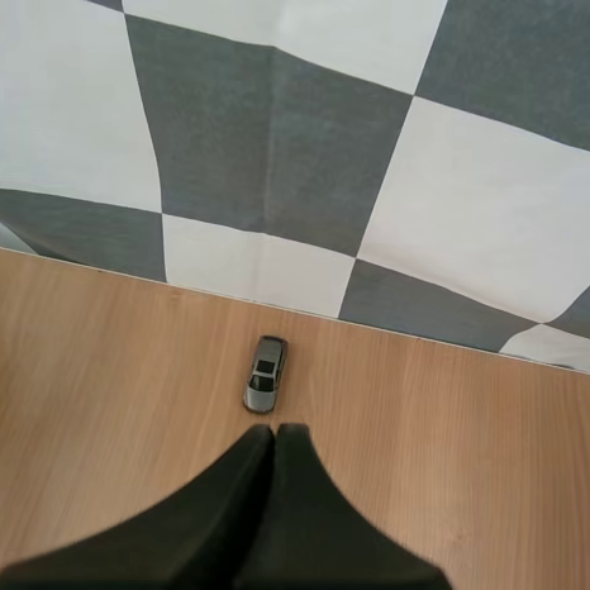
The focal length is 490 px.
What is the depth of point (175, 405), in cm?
40.3
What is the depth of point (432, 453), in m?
0.42
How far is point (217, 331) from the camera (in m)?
0.43
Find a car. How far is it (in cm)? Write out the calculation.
Position in the image: (272, 348)
Opposite edges: (256, 412), (274, 337)
Span in pixels = sqrt((274 - 256)^2 + (412 - 337)^2) = 77 px
Physical span ≈ 6.4 cm
Distance from the camera = focal length * physical span / span in pixels = 490 * 6.4 / 77 = 40.7 cm
